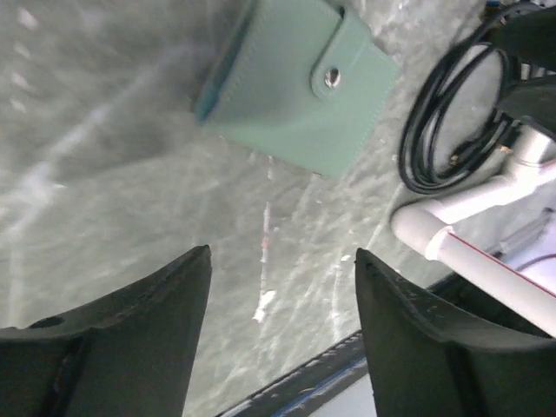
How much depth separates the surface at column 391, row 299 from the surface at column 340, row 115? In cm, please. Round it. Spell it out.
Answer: eleven centimetres
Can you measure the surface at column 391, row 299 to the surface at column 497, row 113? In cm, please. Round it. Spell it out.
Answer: thirty-two centimetres
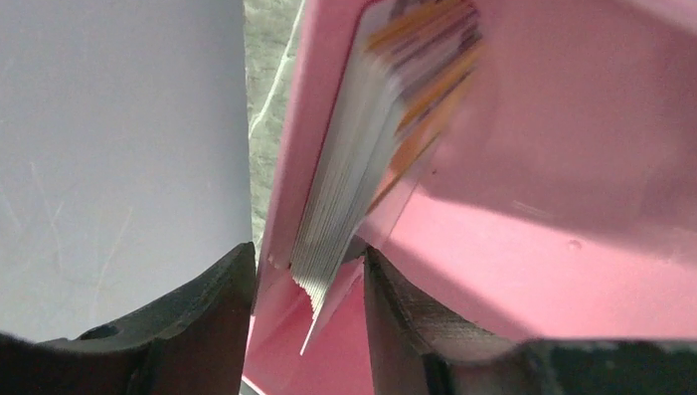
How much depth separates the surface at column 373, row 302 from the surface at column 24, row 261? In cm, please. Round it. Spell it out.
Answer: five centimetres
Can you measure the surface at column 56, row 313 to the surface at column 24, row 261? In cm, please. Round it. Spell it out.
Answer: four centimetres
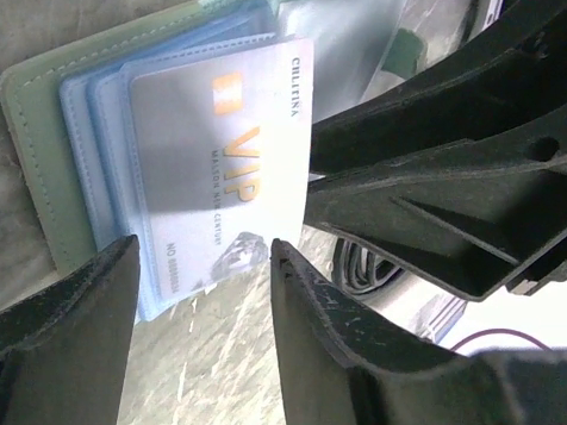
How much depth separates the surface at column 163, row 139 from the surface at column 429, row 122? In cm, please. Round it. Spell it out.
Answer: six centimetres
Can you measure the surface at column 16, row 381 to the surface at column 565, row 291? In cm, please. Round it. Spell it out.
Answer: eighty-three centimetres
